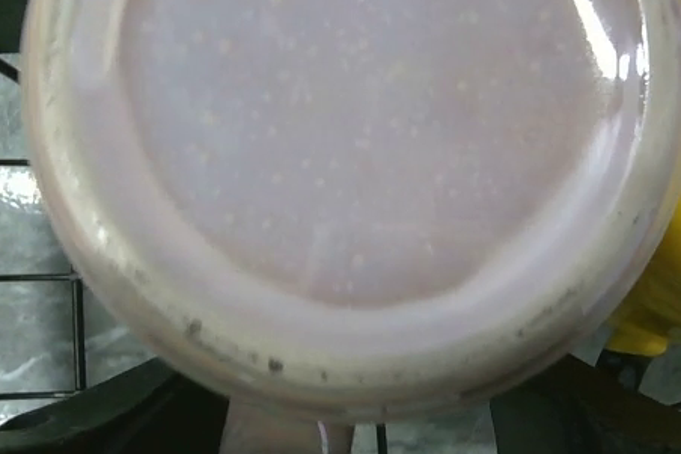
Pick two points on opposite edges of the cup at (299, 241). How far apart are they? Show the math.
True span ≈ 7.2 cm
Edges: (61, 241), (657, 241)
Apparent span = 657 - 61 = 596 px
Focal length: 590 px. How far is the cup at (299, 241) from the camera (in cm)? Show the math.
Distance from the camera = focal length · true span / apparent span = 590 · 7.2 / 596 = 7.1 cm
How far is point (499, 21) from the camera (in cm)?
7.0
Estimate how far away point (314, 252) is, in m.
0.068
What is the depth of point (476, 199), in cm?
6.9
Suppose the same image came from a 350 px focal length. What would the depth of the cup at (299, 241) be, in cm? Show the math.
Distance from the camera = focal length · true span / apparent span = 350 · 7.2 / 596 = 4.2 cm
